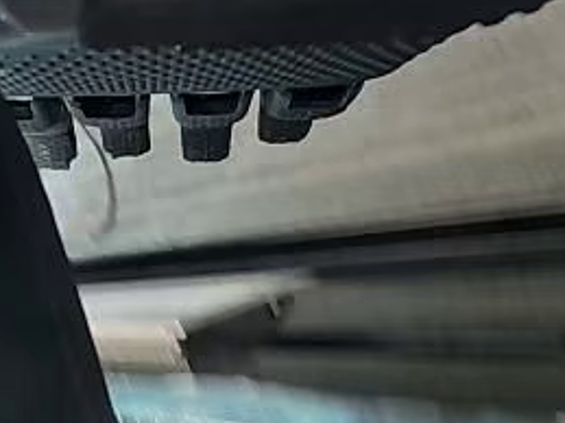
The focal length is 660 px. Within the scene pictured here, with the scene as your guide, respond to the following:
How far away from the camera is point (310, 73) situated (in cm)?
8.2

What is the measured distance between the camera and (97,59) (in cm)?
6.6

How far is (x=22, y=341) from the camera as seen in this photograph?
0.05 m

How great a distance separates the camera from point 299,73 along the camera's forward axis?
8.2cm

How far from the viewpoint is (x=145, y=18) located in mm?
53

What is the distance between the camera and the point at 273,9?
56mm

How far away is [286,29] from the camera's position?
5.8 cm

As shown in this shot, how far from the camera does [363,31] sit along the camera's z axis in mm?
60

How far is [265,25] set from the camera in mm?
57
